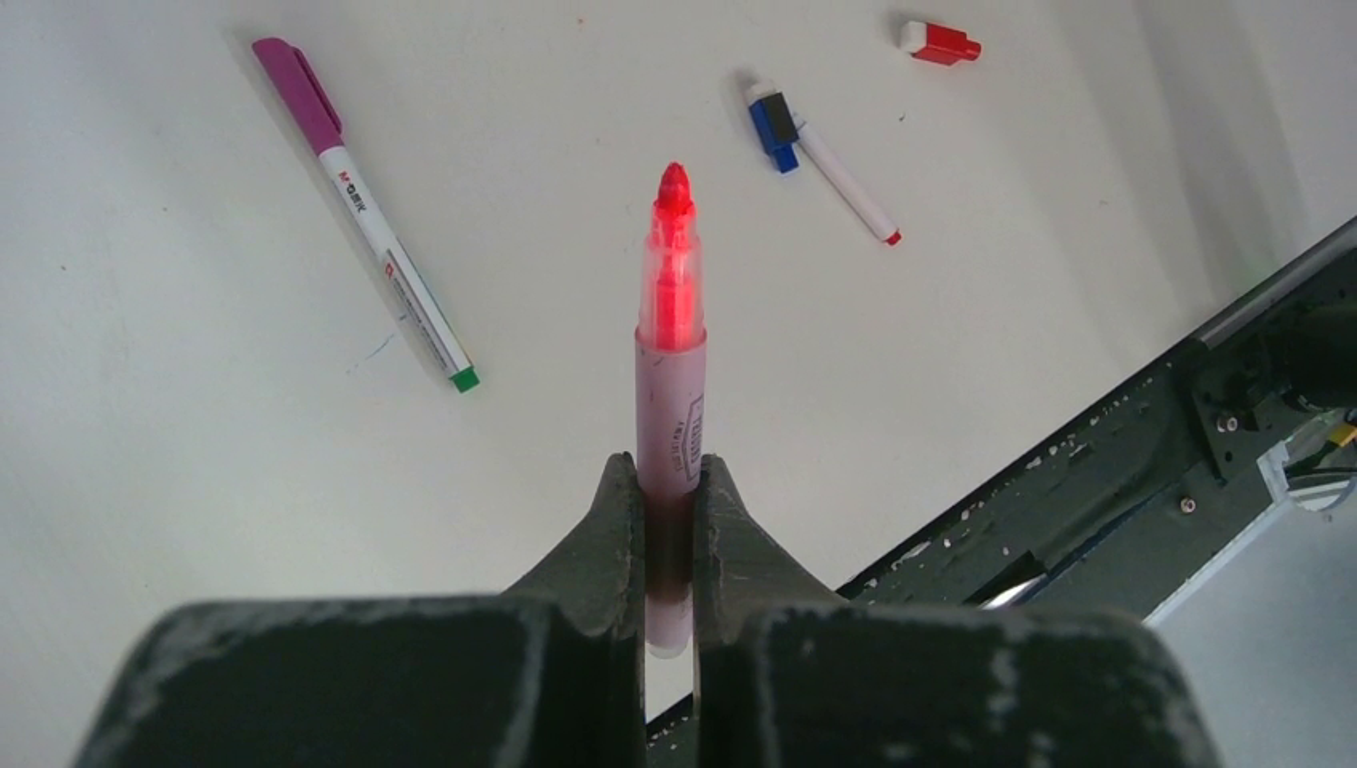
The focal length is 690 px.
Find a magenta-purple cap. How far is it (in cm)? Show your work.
Position in the image: (280, 56)
Opposite edges: (270, 39), (333, 146)
Span in pixels = √((333 - 270)² + (146 - 39)²) = 124 px
Actual span ≈ 4.1 cm
Distance = focal length · actual span / span in pixels = 690 · 4.1 / 124 = 22.8 cm
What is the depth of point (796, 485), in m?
0.320
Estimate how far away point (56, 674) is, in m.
0.228
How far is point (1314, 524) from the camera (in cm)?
44.3
